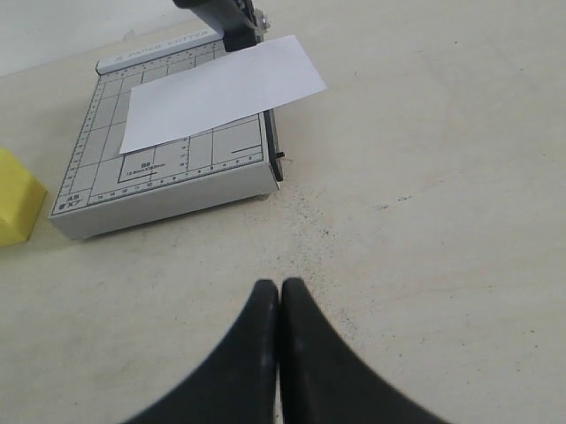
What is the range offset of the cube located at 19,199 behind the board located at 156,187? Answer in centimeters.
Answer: 5.6
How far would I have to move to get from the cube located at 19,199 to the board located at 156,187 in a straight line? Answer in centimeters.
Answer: 14.6
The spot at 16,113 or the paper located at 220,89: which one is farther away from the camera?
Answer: spot at 16,113
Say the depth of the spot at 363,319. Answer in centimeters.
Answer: 25.7
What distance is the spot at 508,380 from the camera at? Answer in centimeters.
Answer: 21.7
